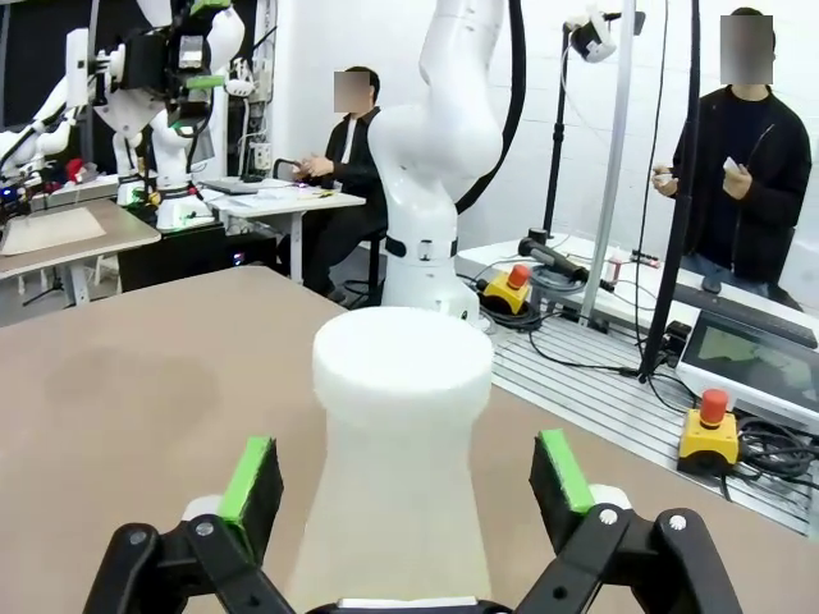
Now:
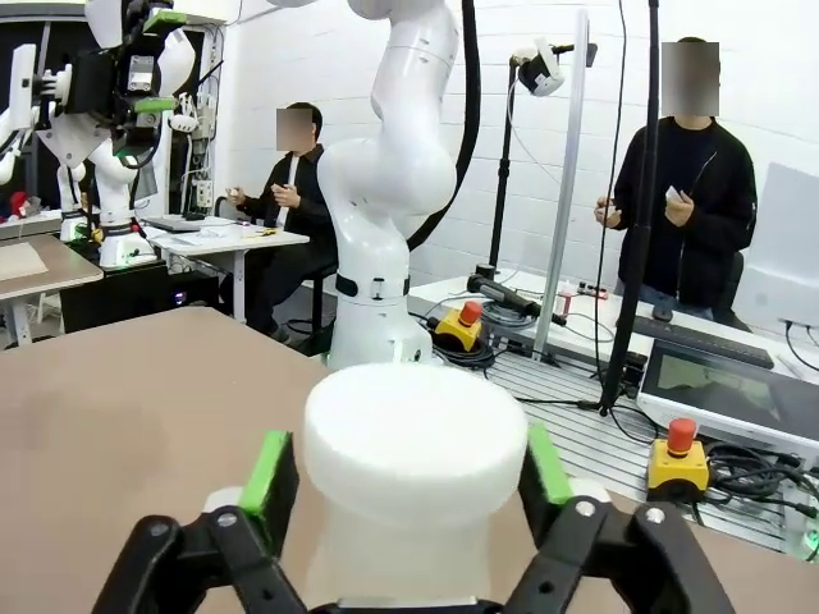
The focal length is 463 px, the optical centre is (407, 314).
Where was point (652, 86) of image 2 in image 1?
[693, 54]
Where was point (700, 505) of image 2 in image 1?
[729, 479]
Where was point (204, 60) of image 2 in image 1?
[258, 26]
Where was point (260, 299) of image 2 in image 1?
[317, 260]
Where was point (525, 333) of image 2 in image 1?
[573, 298]
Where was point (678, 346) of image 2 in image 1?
[723, 318]
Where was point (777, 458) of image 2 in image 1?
[810, 439]
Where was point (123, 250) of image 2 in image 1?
[180, 212]
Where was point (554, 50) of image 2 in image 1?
[605, 17]
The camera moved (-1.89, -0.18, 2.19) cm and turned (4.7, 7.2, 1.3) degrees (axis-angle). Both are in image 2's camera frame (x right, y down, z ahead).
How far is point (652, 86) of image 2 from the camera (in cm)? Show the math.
Same point in image 1: (693, 54)
Lens distortion: too large to triangulate
Estimated depth ≈ 50.1 cm
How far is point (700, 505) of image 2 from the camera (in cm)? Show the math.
Same point in image 1: (729, 479)
Lens distortion: too large to triangulate
Estimated depth ≈ 49.2 cm
